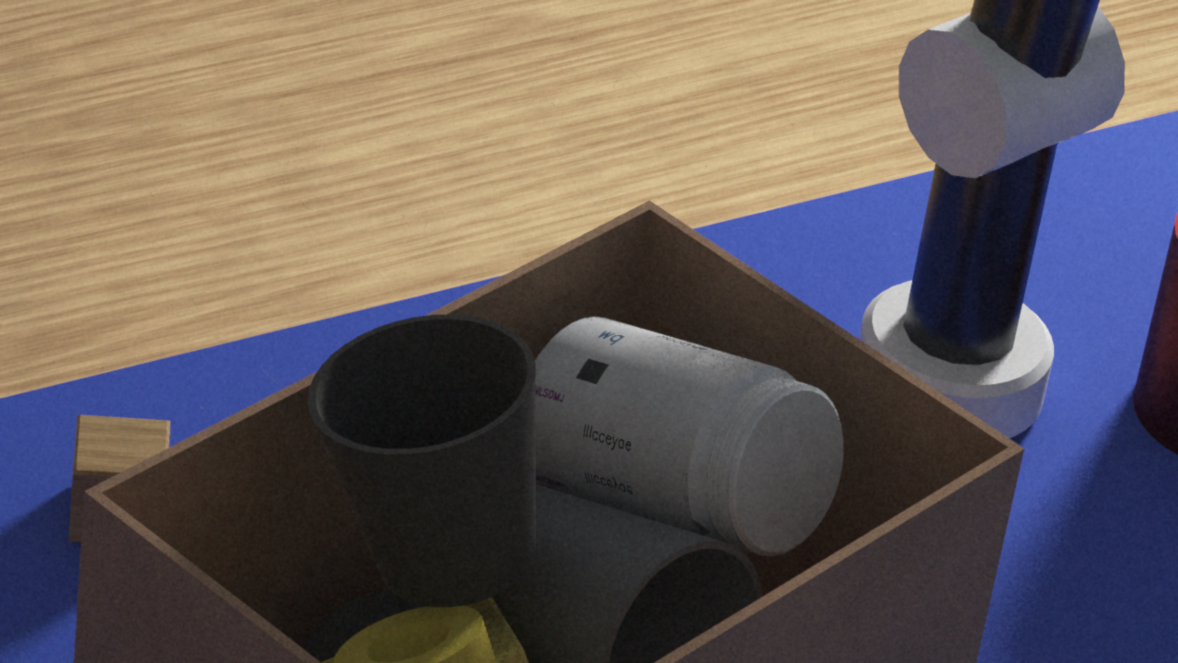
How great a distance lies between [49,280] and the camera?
3.393m

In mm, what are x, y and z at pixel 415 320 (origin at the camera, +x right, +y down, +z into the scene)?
(-65, -4, 1688)

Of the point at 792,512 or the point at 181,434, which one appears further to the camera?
the point at 181,434

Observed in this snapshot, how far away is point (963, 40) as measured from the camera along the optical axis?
1.887m

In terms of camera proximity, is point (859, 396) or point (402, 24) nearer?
point (859, 396)

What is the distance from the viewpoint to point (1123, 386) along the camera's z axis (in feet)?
6.715

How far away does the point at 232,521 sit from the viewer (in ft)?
5.620

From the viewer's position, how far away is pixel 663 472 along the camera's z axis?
171.8 cm

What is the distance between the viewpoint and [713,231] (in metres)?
2.105

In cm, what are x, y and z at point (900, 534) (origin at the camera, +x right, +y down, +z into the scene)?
(11.6, 7.6, 168.4)

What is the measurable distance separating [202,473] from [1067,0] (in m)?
0.432

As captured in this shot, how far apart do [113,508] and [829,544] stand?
1.076 ft

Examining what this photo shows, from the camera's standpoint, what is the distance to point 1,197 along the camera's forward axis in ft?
11.382

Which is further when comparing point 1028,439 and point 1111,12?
point 1111,12

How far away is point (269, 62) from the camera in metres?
3.657

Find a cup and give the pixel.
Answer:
(607, 575)

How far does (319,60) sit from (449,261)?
0.920 feet

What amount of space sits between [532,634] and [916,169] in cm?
196.5
